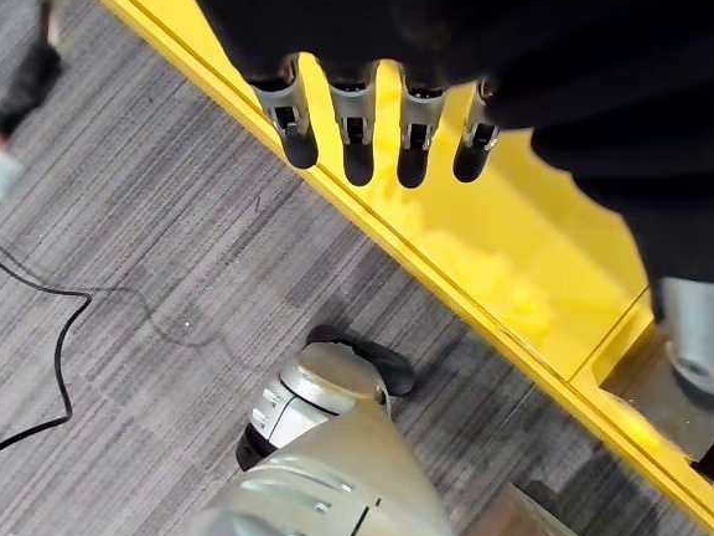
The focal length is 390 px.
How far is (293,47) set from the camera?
75 mm

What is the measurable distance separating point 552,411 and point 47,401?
2.895 ft

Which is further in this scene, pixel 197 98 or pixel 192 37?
pixel 197 98

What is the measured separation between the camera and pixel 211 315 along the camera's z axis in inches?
27.05

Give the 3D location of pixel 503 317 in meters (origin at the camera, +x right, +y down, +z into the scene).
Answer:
(0.129, 0.043, 0.331)

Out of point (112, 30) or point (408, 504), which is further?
point (112, 30)

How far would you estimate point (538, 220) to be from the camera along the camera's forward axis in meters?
0.336

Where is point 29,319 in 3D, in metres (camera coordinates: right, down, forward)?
(-0.565, 0.090, 0.701)

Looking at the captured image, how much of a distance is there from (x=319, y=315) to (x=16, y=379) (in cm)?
53.3

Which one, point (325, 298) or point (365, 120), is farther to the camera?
point (325, 298)

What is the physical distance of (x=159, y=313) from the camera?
2.272 ft

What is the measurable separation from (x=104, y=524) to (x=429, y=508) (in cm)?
72.9

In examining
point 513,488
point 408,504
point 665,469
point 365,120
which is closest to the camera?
point 365,120

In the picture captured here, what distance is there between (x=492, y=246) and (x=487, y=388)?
41.9 cm

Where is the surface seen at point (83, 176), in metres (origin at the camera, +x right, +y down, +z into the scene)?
(-0.467, -0.155, 0.704)

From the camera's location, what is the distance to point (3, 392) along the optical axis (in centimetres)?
69.6

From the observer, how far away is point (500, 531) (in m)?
0.579

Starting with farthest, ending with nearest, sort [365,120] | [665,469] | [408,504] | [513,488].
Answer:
1. [513,488]
2. [665,469]
3. [408,504]
4. [365,120]

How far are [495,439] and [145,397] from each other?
61.7cm

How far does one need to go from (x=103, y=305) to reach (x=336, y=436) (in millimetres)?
588

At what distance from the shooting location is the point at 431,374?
26.44 inches

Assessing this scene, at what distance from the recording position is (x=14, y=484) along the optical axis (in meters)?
0.690

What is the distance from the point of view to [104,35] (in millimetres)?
714
